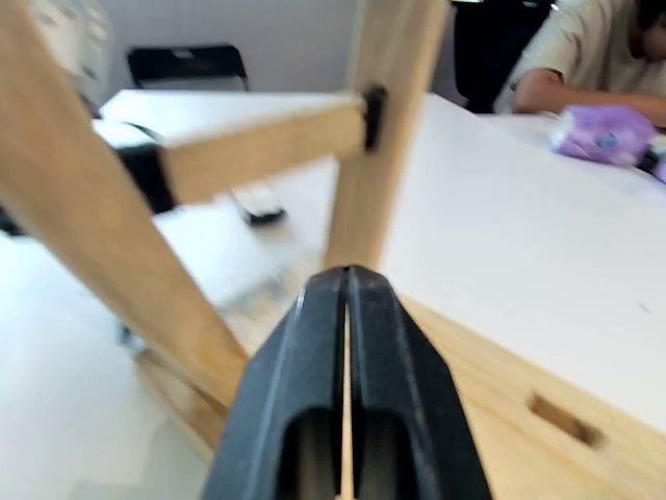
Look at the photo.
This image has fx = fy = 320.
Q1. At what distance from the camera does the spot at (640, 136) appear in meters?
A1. Looks like 0.464 m.

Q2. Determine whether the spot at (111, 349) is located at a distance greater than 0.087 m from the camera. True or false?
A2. true

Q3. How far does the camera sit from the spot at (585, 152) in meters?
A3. Roughly 0.503 m.

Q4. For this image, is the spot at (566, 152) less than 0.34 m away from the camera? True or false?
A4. false

